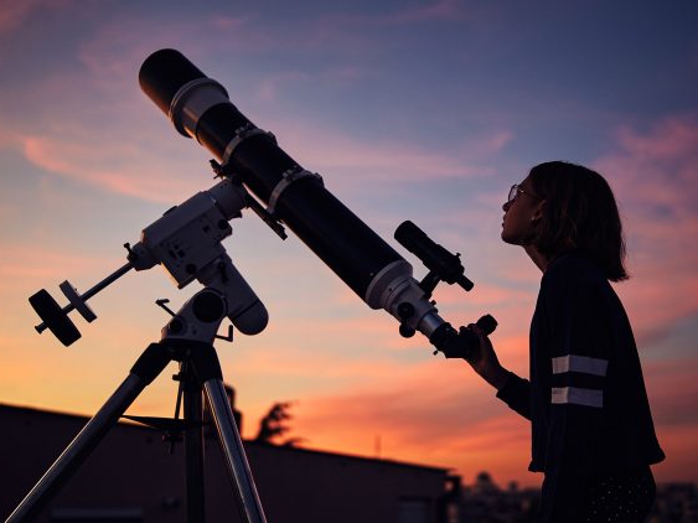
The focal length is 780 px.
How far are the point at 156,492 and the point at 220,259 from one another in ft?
28.6

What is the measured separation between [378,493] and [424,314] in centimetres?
1527

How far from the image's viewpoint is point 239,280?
401 centimetres

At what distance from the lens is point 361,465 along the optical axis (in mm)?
17492

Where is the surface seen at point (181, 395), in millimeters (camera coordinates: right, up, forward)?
(-784, -632, 3689)

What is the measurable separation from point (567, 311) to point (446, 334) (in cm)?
136

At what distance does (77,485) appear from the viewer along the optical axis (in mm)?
10675

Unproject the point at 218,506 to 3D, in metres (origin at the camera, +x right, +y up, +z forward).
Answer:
(-2.10, -3.96, 12.67)

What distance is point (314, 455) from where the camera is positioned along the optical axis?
15633 mm

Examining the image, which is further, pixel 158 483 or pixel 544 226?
pixel 158 483

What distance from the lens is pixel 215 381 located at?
348 centimetres

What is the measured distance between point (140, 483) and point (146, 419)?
28.4ft

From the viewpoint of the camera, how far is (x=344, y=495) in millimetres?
16573

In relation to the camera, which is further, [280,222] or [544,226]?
[280,222]

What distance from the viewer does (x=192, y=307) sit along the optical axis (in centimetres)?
374

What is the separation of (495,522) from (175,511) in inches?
1248

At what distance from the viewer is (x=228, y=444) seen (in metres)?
3.29

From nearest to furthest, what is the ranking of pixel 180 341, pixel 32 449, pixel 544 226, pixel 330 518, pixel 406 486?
pixel 544 226
pixel 180 341
pixel 32 449
pixel 330 518
pixel 406 486

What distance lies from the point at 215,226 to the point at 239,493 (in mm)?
1525

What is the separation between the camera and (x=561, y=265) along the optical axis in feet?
7.71

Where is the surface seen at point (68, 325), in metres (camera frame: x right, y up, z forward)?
(-1.37, -0.31, 3.87)

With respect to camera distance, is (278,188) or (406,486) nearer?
(278,188)

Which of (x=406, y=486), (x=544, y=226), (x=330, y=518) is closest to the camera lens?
(x=544, y=226)
